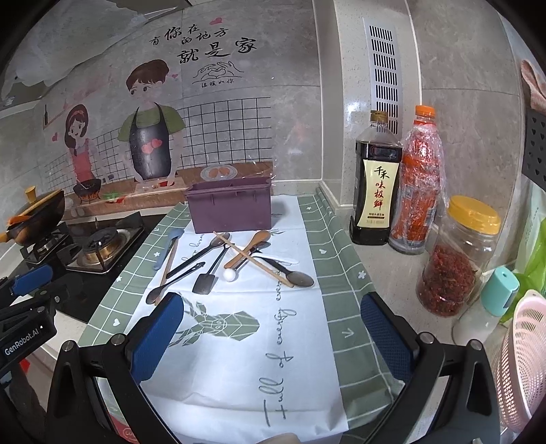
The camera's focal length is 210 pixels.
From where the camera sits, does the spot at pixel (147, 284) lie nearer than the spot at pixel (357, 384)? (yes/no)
no
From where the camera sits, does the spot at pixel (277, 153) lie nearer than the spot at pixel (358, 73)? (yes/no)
no
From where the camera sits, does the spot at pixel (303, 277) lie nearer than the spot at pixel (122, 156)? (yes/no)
yes
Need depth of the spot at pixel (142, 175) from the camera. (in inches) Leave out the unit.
24.0
